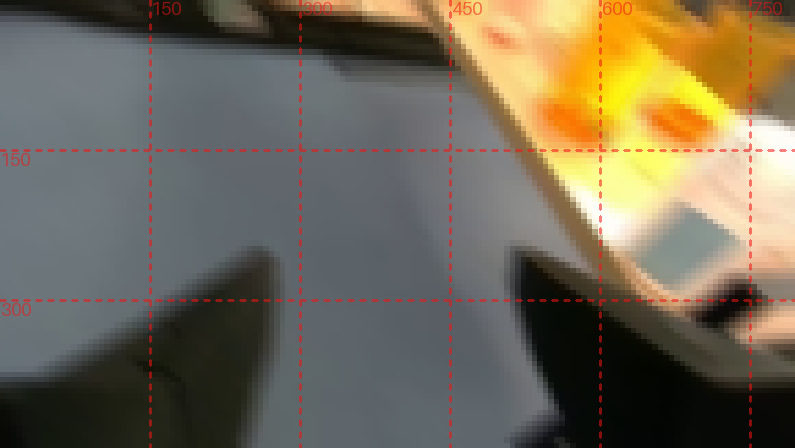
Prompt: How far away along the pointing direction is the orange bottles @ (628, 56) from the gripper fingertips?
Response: 4.8 inches along the approach axis.

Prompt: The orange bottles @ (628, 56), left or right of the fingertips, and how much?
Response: My estimate is 4.2 inches to the right.

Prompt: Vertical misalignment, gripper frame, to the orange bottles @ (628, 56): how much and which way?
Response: Nudge it 1.5 inches up.

